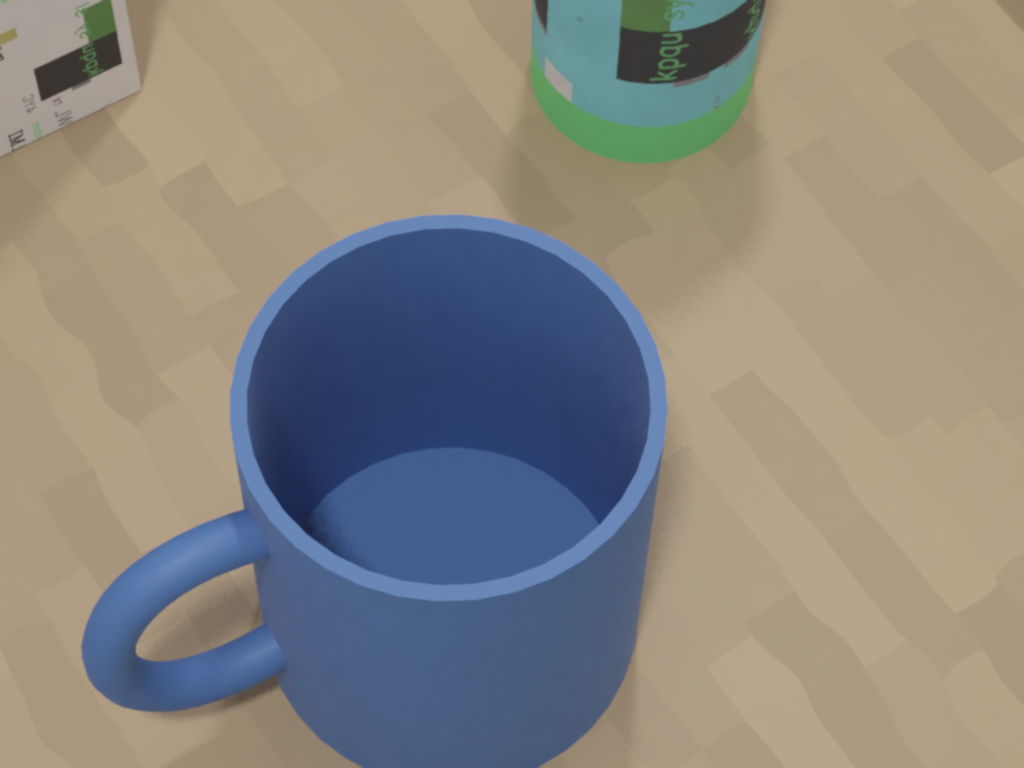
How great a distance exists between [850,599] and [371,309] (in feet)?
0.406

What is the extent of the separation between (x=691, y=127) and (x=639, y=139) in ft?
0.039

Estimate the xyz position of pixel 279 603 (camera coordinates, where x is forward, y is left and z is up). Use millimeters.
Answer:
(499, 43, -41)

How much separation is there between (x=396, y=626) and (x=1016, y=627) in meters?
0.153

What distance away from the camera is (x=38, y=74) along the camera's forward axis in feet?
1.944

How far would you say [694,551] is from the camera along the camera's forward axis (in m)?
0.566

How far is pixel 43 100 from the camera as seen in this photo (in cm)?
60.1

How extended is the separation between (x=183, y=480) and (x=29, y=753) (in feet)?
0.221

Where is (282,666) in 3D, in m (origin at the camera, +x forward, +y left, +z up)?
(0.527, 0.045, -0.055)

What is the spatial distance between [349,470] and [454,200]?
2.97 inches

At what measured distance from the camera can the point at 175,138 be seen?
2.012 ft

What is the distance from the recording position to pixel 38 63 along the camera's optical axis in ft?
1.934

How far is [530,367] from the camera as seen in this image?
1.750ft

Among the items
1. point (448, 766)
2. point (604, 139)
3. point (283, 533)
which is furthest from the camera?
point (604, 139)

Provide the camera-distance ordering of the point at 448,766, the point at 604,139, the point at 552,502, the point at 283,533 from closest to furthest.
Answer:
the point at 283,533 → the point at 448,766 → the point at 552,502 → the point at 604,139

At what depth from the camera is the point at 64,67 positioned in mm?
596

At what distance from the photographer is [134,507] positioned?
0.569 meters

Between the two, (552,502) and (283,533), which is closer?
(283,533)

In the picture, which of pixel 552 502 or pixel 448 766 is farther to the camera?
pixel 552 502

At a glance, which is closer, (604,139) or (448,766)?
(448,766)

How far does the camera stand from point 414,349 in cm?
53.3

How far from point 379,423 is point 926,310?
0.128m

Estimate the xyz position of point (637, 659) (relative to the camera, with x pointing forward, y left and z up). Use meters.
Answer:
(0.554, -0.026, -0.057)
